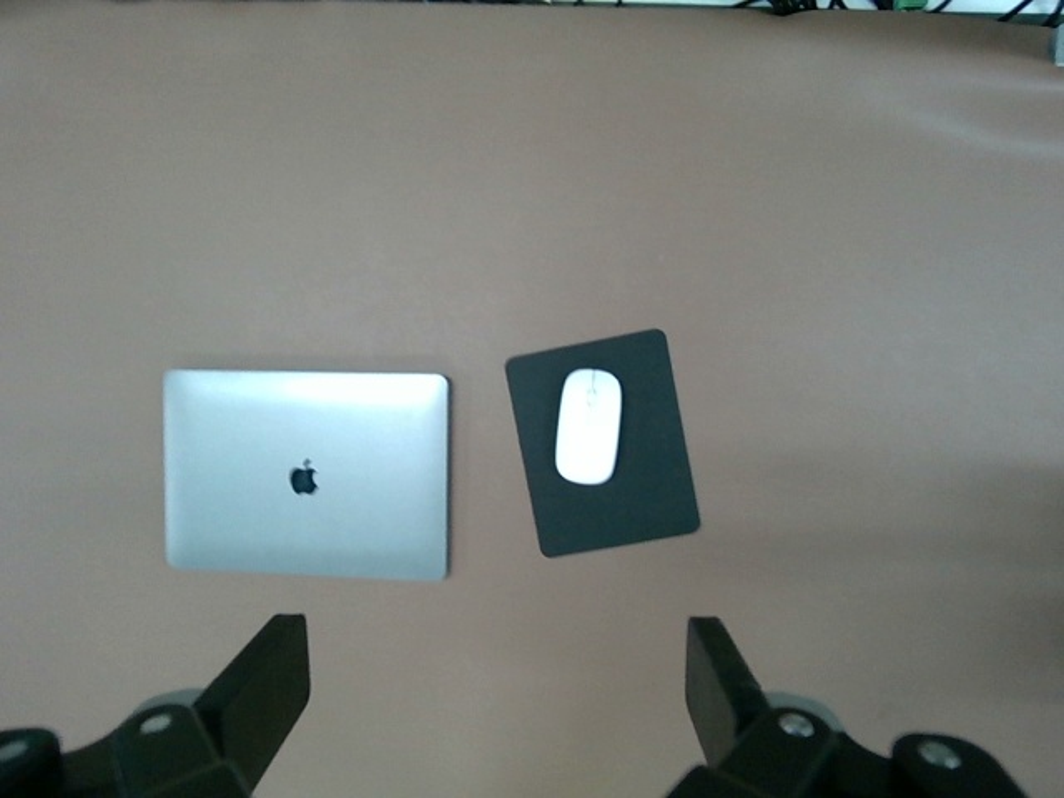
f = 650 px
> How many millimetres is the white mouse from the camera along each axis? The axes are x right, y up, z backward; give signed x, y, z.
(50, -8, -623)
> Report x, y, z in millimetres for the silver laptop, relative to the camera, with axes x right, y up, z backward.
(-240, -69, -664)
